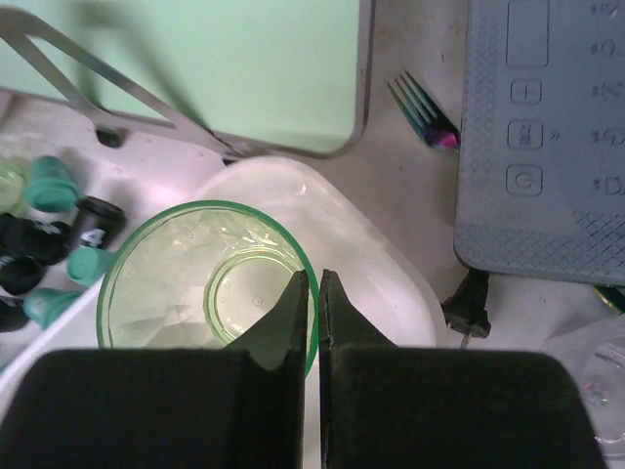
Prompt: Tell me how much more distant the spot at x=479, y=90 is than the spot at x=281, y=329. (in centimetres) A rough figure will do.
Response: 12

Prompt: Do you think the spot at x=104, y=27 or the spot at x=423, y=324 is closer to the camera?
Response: spot at x=423, y=324

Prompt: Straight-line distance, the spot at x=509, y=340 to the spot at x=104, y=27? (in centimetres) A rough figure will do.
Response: 29

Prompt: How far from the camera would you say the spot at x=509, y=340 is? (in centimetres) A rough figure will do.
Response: 22

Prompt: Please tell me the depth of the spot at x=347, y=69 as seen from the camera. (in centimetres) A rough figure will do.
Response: 18

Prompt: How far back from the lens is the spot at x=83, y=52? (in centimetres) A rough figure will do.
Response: 19

